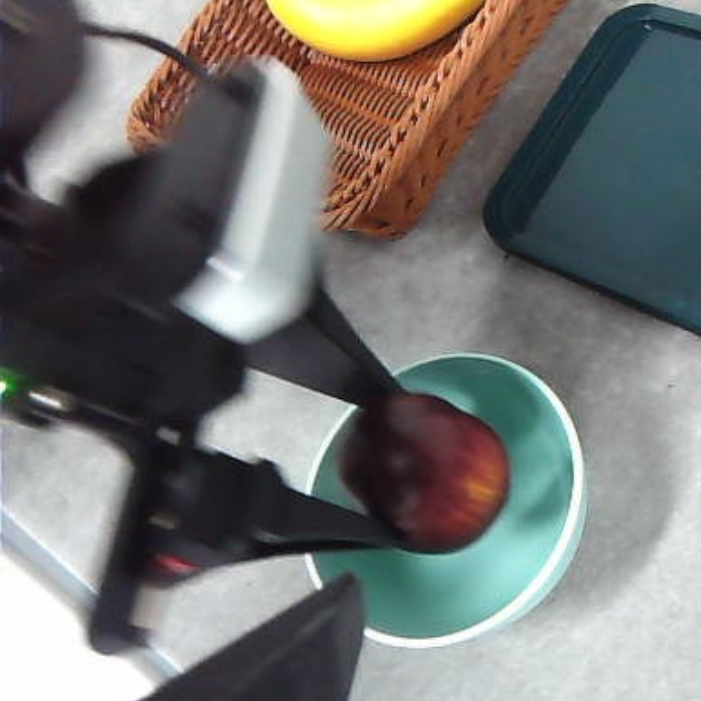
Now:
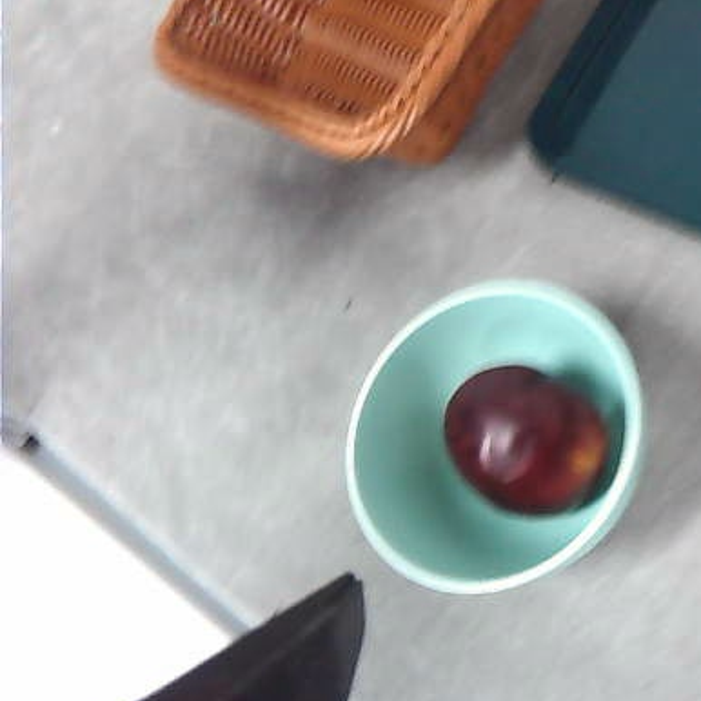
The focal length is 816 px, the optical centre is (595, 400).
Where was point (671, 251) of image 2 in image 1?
[615, 323]
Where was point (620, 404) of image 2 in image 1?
[564, 462]
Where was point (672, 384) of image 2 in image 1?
[615, 447]
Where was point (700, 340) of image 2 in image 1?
[641, 406]
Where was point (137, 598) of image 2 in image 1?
[83, 659]
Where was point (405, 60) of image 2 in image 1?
[373, 140]
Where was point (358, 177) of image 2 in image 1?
[322, 249]
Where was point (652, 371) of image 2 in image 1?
[597, 435]
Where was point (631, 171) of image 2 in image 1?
[579, 248]
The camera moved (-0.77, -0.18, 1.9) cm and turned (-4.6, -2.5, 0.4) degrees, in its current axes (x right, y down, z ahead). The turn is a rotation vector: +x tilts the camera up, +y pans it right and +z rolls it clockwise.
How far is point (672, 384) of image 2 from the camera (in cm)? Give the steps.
In image 1: (615, 447)
Lens distortion: small
With the camera's turn undone = (615, 447) rotated by (4.6, 2.5, -0.4) degrees = (651, 381)
Shift in x = 651 − 672 = -21 px
Pixels from centre = 651 − 595 = 56 px
Depth = (focal length × move right − pixels from centre × move ahead) / shift = (816 × (-0.77) − 56 × 1.9) / (-21) = (-628.32 − 106.4) / (-21) = -734.72 / (-21) = 35.0 cm
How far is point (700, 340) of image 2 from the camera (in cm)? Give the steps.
In image 1: (641, 406)
Lens distortion: small
With the camera's turn undone = (641, 406) rotated by (4.6, 2.5, -0.4) degrees = (677, 340)
Shift in x = 677 − 700 = -23 px
Pixels from centre = 677 − 595 = 82 px
Depth = (focal length × move right − pixels from centre × move ahead) / shift = (816 × (-0.77) − 82 × 1.9) / (-23) = (-628.32 − 155.8) / (-23) = -784.12 / (-23) = 34.1 cm
